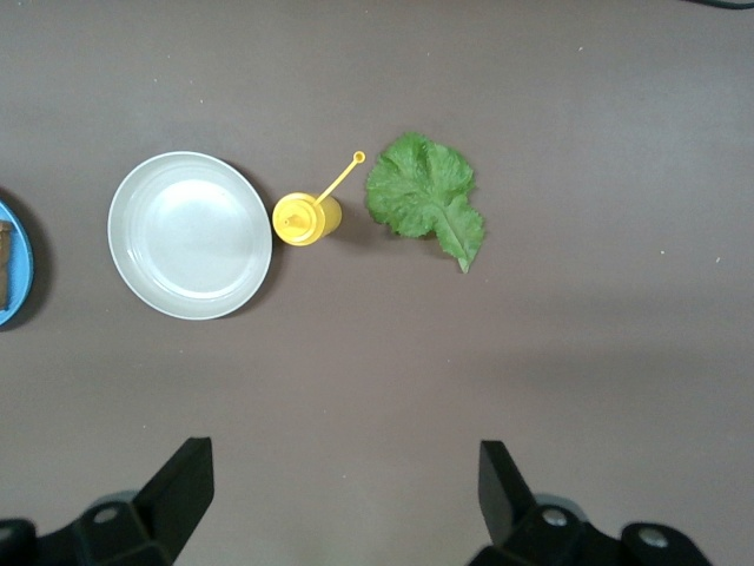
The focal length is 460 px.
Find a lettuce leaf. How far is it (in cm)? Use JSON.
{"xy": [420, 183], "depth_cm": 52.1}
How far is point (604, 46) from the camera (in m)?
0.491
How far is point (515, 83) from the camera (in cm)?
50.4
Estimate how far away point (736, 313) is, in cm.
53.6
